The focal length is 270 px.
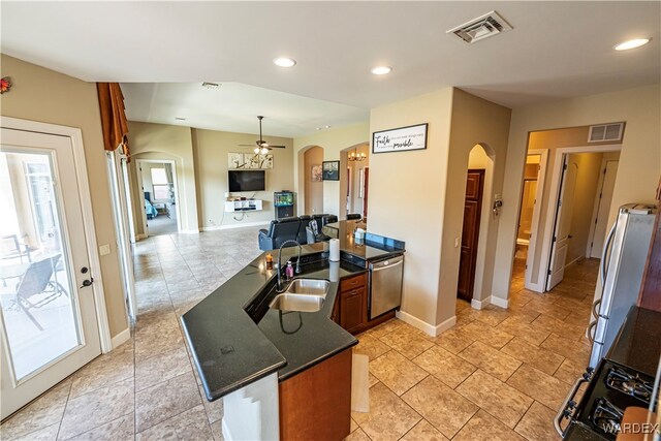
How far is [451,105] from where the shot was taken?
2.71 m

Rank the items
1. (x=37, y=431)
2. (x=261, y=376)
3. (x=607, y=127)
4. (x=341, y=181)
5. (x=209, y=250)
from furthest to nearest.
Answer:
(x=341, y=181)
(x=209, y=250)
(x=607, y=127)
(x=37, y=431)
(x=261, y=376)

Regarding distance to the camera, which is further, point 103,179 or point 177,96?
point 177,96

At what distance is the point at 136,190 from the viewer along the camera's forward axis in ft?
24.2

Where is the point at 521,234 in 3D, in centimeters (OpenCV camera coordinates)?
(519, 39, 723)

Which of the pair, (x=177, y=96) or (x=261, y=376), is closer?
(x=261, y=376)

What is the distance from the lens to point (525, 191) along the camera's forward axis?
7.11m

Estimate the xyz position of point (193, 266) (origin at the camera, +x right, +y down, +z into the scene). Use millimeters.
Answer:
(-2744, 932, 5324)

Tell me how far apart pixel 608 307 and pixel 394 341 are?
197 cm

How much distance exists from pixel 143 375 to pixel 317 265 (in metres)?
1.96

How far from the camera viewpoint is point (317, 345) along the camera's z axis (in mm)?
1643

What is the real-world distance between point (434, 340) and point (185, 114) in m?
6.47

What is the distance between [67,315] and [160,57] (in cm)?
251

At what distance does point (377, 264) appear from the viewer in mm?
3135

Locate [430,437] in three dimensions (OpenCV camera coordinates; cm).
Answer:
(72, 156, 191)

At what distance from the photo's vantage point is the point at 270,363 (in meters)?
1.34

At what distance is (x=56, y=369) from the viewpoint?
234cm

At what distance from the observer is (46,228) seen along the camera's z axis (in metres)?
2.35

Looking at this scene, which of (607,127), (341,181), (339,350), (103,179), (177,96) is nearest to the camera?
(339,350)

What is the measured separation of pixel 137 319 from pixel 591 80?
18.4 ft

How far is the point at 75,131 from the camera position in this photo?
244 centimetres

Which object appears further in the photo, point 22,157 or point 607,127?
point 607,127

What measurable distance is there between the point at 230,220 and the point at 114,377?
6852 millimetres
